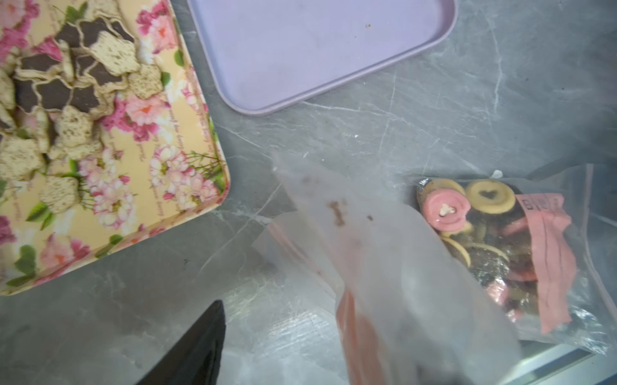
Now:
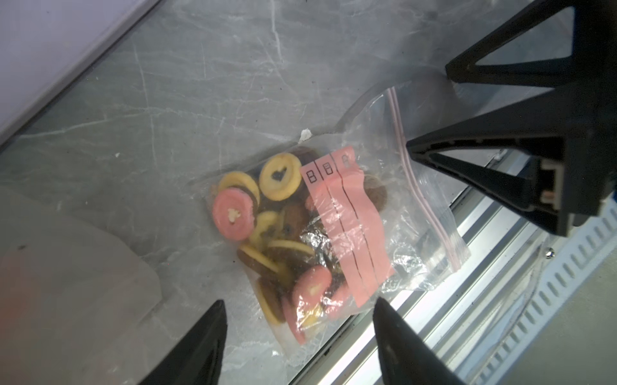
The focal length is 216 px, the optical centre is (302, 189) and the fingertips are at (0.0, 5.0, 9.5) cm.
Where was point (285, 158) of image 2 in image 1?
[496, 183]
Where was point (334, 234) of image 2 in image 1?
[539, 257]
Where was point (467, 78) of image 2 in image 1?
out of view
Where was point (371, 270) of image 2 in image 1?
[556, 306]
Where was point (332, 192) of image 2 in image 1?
[546, 223]
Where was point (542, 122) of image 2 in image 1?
out of view
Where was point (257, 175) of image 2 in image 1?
[464, 188]
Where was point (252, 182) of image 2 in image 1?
[463, 191]
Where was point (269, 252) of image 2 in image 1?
[469, 251]
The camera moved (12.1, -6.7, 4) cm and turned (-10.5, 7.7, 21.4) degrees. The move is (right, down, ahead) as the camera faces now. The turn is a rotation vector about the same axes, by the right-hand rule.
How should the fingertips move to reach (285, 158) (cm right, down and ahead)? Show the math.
Match in image 1: (496, 183)
Lens distortion: small
Without the rotation = (496, 183) rotated by (10.5, -7.7, -21.4) degrees = (436, 84)
Shift in x = 436 − 285 = 151 px
Pixels from centre = 436 − 302 = 134 px
Depth = (focal length × move right − pixels from centre × move ahead) / shift = (216 × 12.1 − 134 × 4) / 151 = (2613.6 − 536) / 151 = 2077.6 / 151 = 13.8 cm
Right of the camera ≈ -1.0 cm
Down from the camera ≈ -1.8 cm
From the fingertips = (right, down, depth) − fingertips = (-1.0, -1.8, 13.8) − (0.0, 5.0, 9.5) = (-1.0, -6.8, 4.3) cm
Between the fingers? no
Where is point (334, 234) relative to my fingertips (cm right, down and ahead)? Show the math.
Match in image 1: (539, 257)
Lens distortion: small
Without the rotation = (539, 257) rotated by (10.5, -7.7, -21.4) degrees = (483, 137)
Shift in x = 483 − 334 = 149 px
Pixels from centre = 483 − 302 = 181 px
Depth = (focal length × move right − pixels from centre × move ahead) / shift = (216 × 12.1 − 181 × 4) / 149 = (2613.6 − 724) / 149 = 1889.6 / 149 = 12.7 cm
Right of the camera = (x − centre x) × depth / focal length = (334 − 302) × 12.7 / 216 = 1.9 cm
Down from the camera = (y − centre y) × depth / focal length = (234 − 189) × 12.7 / 216 = 2.6 cm
From the fingertips = (right, down, depth) − fingertips = (1.9, 2.6, 12.7) − (0.0, 5.0, 9.5) = (1.9, -2.4, 3.2) cm
Between the fingers? no
